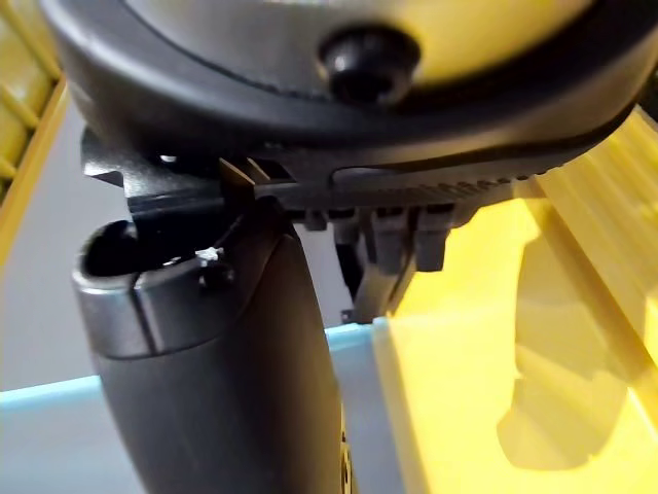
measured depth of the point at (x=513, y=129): 60 millimeters
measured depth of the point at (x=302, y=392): 67 millimeters
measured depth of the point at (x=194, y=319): 48 millimeters
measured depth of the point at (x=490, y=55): 52 millimeters
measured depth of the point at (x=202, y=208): 62 millimeters
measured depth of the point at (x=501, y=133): 61 millimeters
